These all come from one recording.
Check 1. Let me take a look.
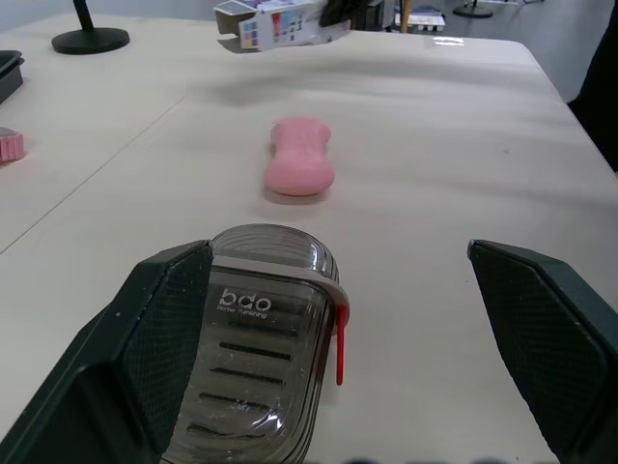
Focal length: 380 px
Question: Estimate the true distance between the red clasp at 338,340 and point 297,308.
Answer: 2.6 cm

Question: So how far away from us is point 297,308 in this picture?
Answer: 14.7 cm

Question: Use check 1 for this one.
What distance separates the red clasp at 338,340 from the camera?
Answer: 15.9 cm

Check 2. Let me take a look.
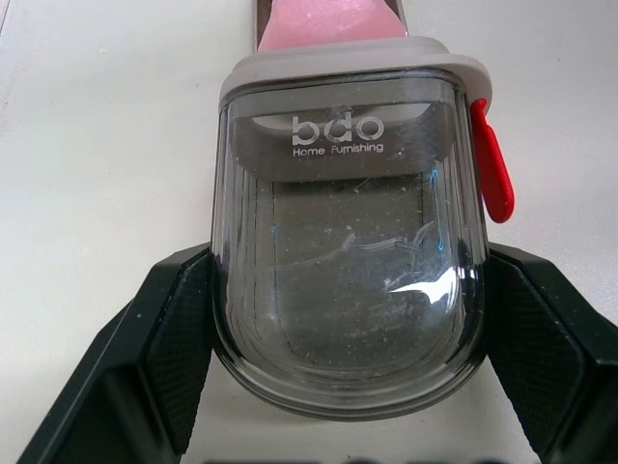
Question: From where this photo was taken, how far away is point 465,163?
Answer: 8.7 cm

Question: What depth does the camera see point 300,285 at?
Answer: 8.2 cm

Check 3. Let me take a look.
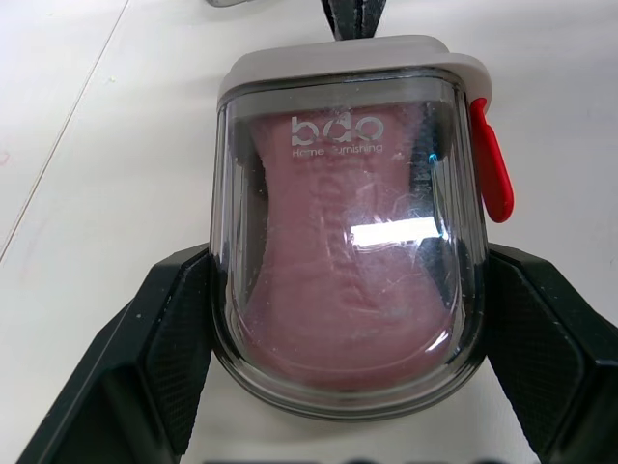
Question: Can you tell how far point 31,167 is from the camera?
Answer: 18.9 cm

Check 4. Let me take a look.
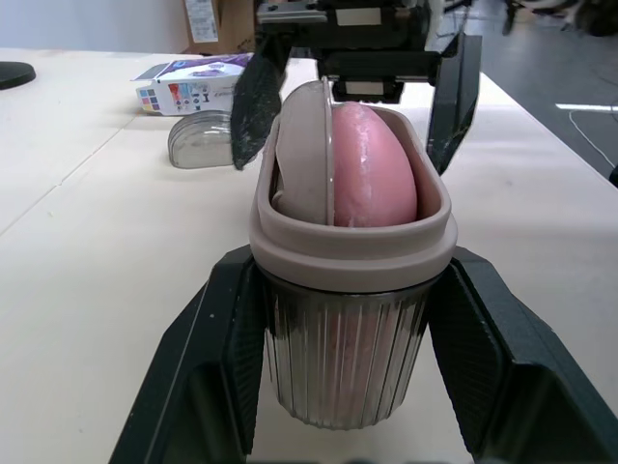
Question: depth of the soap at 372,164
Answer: 7.4 cm

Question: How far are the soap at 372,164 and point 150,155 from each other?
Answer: 25.8 cm

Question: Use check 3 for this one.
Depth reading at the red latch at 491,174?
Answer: 9.0 cm

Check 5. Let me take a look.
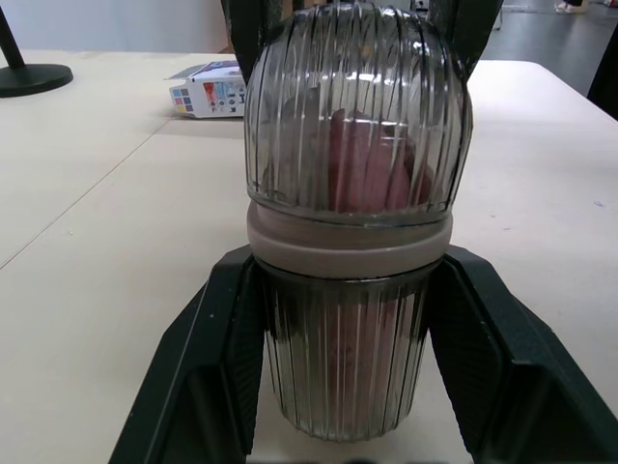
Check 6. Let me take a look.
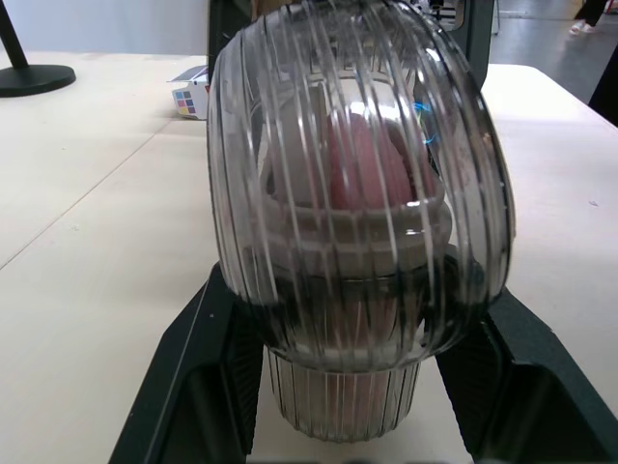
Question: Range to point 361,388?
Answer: 8.7 cm

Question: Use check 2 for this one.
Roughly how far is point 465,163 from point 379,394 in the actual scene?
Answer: 5.4 cm

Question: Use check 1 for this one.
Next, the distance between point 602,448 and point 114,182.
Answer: 30.3 cm

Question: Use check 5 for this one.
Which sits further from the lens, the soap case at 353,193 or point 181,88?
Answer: point 181,88

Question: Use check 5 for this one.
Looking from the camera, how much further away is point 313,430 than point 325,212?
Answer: 2.6 cm

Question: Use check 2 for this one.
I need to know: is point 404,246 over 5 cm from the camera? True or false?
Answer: true

